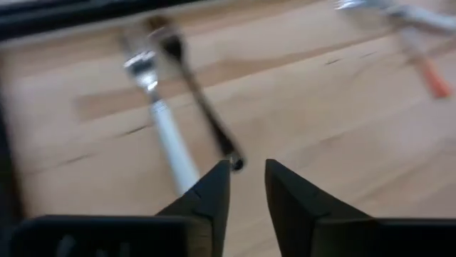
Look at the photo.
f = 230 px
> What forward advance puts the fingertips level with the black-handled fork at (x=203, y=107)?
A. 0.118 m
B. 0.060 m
A. 0.118 m
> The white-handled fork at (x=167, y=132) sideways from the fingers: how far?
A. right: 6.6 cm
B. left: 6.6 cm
B. left: 6.6 cm
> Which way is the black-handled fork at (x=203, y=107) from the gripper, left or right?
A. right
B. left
B. left
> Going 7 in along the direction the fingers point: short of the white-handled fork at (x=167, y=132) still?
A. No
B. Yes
A. No
